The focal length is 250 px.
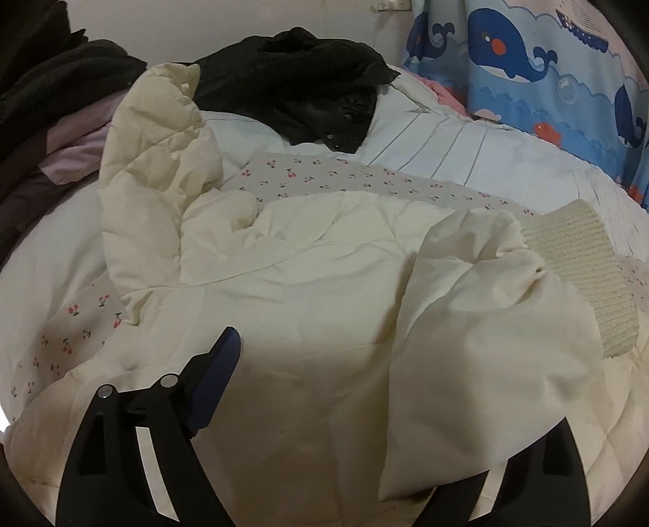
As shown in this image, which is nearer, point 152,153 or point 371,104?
point 152,153

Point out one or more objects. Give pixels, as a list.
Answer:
- ribbed knit cuff (584,276)
- jacket (304,283)

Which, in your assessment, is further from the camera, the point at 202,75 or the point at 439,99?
the point at 439,99

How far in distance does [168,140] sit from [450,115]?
609 mm

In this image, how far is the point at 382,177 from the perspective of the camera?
0.345m

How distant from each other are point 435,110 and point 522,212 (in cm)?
37.8

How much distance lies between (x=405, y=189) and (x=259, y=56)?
35.7 cm

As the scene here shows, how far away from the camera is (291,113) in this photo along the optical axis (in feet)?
1.300

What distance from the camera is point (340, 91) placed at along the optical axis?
405 millimetres

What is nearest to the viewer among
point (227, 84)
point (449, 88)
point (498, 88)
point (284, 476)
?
point (284, 476)

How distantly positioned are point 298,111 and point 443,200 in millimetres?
298

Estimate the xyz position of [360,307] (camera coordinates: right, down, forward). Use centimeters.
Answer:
(2.1, 2.6, 14.4)

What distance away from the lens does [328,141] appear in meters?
0.411

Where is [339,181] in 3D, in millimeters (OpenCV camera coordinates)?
(22, -116, 338)

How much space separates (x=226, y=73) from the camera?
33.3 centimetres

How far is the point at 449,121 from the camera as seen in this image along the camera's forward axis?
449mm

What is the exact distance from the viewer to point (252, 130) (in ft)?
1.246

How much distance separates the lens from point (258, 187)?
321mm
